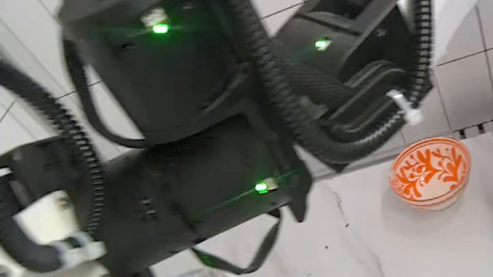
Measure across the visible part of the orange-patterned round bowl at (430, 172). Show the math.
Real size ~ 10.8 cm
Opposite edges: (390, 173), (470, 173)
Size in the image = 470 - 390 = 80 px
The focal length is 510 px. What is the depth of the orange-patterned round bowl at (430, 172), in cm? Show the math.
Depth = focal length * real size / size in the image = 510 * 10.8 / 80 = 68.8 cm
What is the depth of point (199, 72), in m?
0.222
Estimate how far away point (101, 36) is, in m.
0.203
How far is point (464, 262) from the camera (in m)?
0.640
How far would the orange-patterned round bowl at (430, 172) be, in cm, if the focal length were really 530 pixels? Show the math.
Depth = focal length * real size / size in the image = 530 * 10.8 / 80 = 71.5 cm
